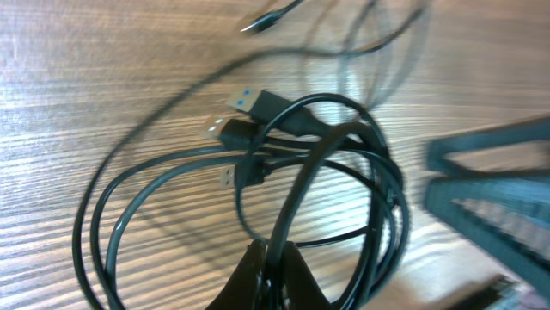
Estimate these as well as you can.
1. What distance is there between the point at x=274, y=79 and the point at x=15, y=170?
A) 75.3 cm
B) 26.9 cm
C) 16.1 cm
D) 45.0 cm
C
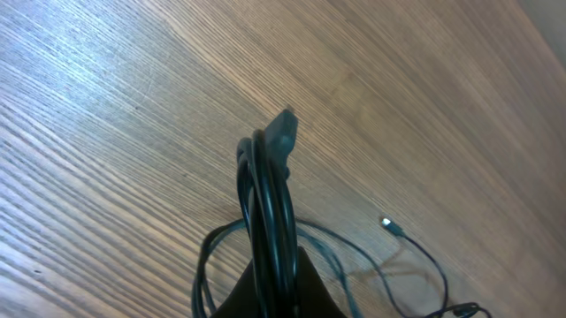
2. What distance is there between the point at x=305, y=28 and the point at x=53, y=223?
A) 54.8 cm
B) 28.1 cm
B
